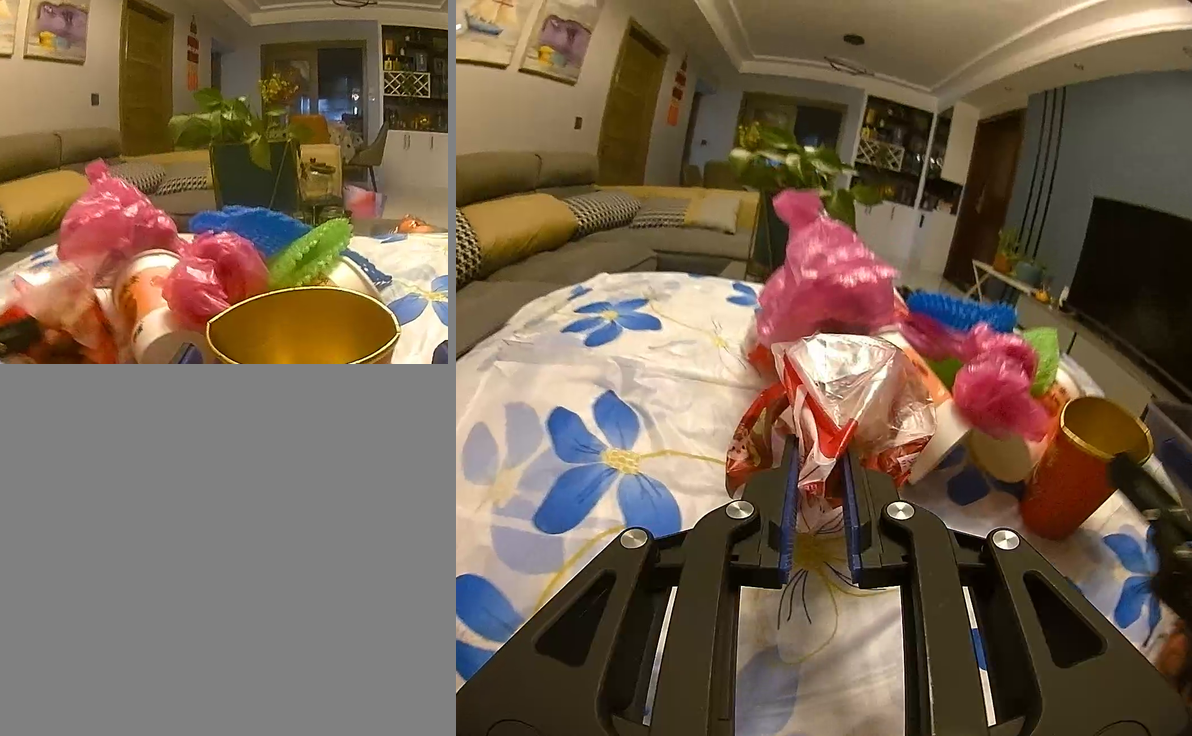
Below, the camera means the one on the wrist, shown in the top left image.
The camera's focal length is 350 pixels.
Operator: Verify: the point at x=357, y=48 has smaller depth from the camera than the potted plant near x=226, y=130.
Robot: no
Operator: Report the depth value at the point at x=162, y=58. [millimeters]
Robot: around 3626 mm
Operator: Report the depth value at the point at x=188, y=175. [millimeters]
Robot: around 2277 mm
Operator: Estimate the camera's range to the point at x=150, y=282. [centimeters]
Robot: around 22.3 cm
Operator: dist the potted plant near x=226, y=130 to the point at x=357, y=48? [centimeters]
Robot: around 475.7 cm
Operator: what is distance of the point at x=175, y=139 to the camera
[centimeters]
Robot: around 67.6 cm
